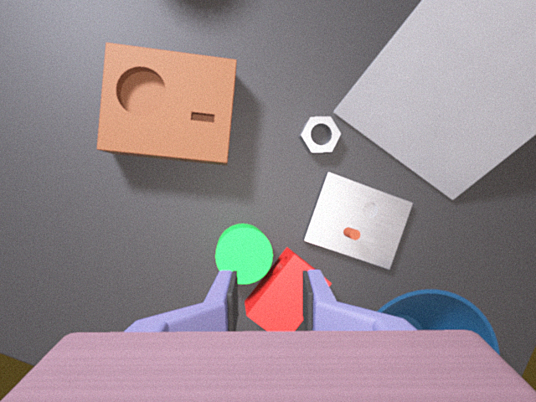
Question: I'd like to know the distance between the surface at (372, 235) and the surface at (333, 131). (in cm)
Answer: 10.7

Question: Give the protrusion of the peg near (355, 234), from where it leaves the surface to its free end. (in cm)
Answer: 2.1

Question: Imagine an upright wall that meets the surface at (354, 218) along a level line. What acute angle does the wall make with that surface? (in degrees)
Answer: 90

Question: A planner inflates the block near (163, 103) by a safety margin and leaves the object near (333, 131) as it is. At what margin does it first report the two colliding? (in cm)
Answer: 6.5

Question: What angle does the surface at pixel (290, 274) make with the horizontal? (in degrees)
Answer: 0

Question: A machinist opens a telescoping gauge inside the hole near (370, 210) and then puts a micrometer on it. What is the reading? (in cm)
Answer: 1.5

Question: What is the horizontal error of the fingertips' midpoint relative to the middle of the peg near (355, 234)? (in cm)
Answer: 9.6

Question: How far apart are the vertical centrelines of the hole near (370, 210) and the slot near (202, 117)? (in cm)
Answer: 17.5

